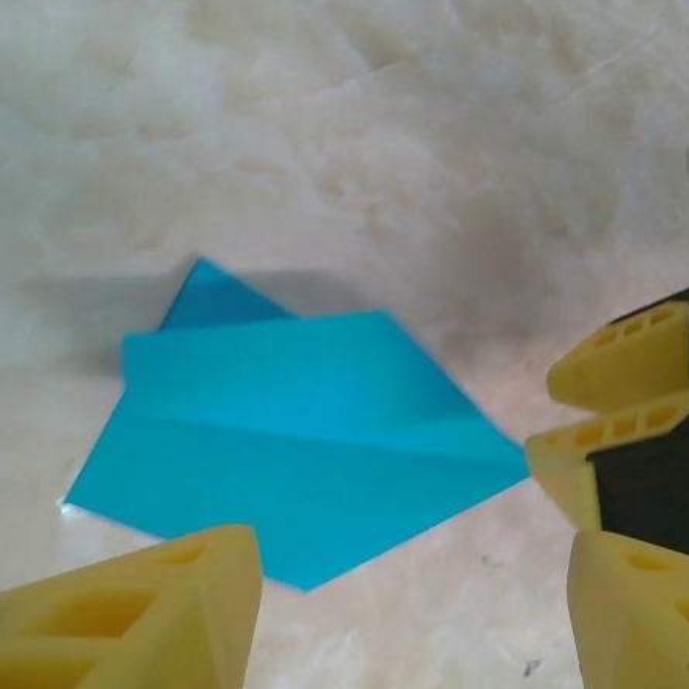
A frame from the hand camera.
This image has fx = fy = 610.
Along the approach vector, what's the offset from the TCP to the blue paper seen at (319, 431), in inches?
5.0

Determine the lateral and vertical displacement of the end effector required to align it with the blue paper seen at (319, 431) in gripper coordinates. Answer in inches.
1.5 left, then 2.6 down

